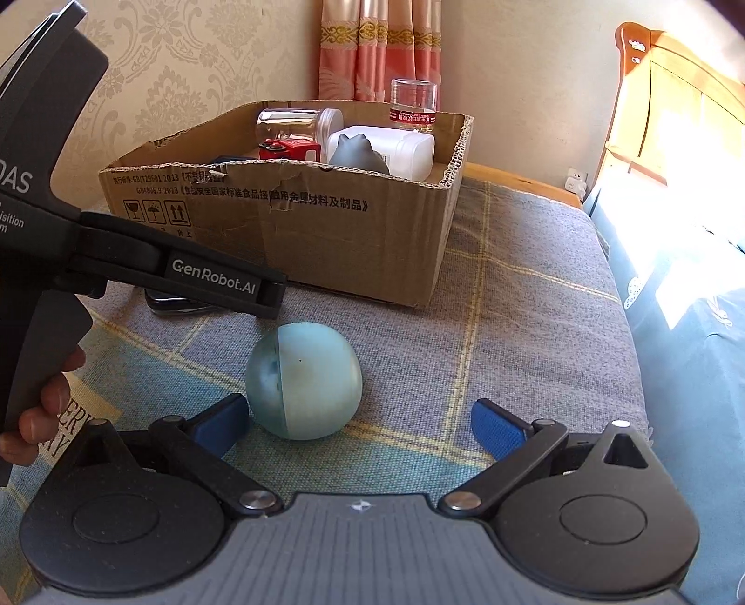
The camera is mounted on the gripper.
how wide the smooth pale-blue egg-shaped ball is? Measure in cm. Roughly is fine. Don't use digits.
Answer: Four centimetres
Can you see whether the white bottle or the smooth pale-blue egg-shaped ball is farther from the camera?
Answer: The white bottle
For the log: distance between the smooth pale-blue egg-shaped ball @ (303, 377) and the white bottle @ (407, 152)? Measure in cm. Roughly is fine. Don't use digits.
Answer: Twenty-one centimetres
